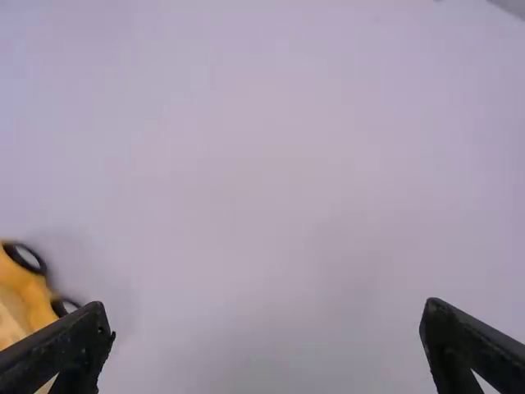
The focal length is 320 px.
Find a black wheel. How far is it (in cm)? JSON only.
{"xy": [11, 248], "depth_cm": 18.6}
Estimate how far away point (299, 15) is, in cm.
28.6
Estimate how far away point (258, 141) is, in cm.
23.7
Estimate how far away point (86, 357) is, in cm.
8.4
